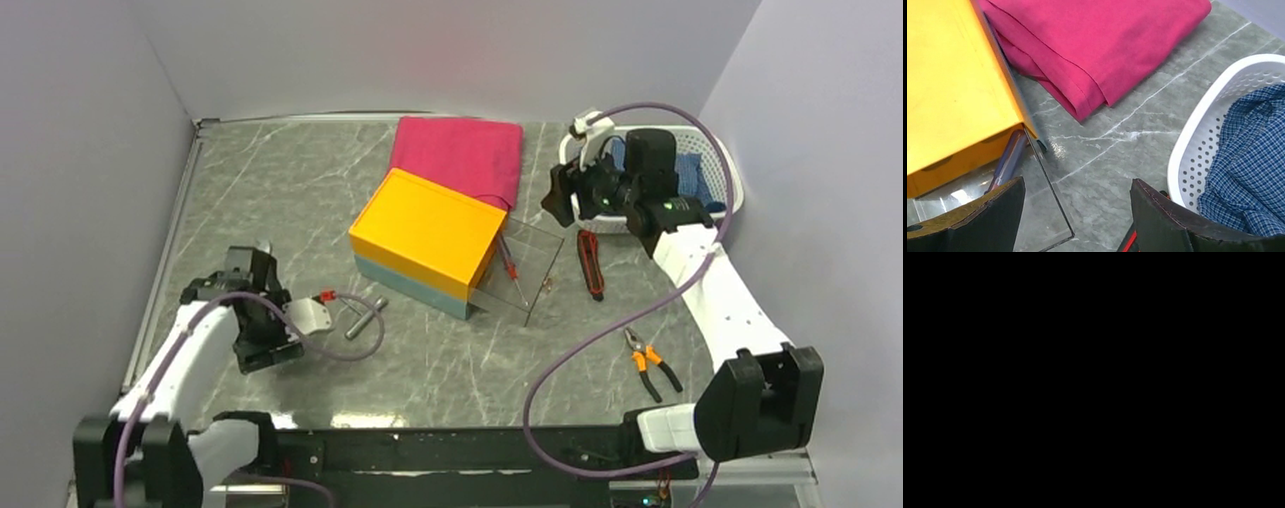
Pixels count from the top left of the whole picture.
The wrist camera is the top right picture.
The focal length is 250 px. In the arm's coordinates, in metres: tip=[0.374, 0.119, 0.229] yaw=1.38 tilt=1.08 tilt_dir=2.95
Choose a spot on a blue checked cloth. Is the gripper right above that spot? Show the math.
Blue checked cloth: at (1253, 167)
Where the gripper would land: (1084, 196)
Error right in the picture ≈ 0.211 m
Error up in the picture ≈ 0.034 m
Picture right, in the arm's axes = (cos(yaw), sin(yaw)) = (cos(1.38), sin(1.38)) = (0.190, 0.982)
Picture up, in the arm's axes = (-sin(yaw), cos(yaw)) = (-0.982, 0.190)
Move = error right × picture right + error up × picture up = 0.211 × (0.190, 0.982) + 0.034 × (-0.982, 0.190) = (0.007, 0.214) m
New position = tip + move = (0.374, 0.119) + (0.007, 0.214) = (0.381, 0.333) m
Distance to move = √(0.007² + 0.214²) = 0.214 m
Lined up (within 0.02 m)? 0.214 ≥ 0.02, so no
